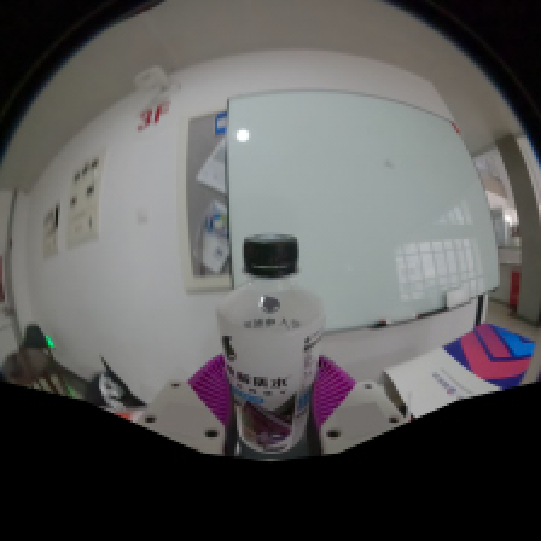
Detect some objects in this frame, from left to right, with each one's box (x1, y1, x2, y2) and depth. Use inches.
- grey bulletin board: [179, 111, 232, 290], 37.9 in
- white paper sheet: [196, 138, 225, 193], 38.2 in
- glass whiteboard: [227, 92, 500, 331], 21.9 in

